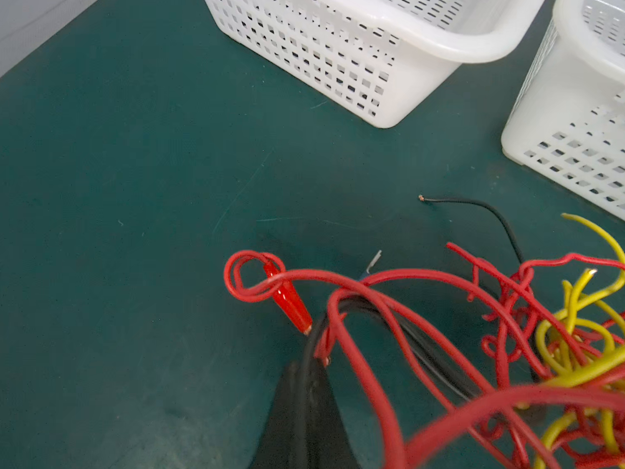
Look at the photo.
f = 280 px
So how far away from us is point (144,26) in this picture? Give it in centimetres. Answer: 24.9
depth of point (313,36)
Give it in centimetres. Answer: 18.4
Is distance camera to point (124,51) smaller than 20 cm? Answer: no
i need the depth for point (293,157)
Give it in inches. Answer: 8.7
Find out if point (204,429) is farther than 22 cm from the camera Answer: no
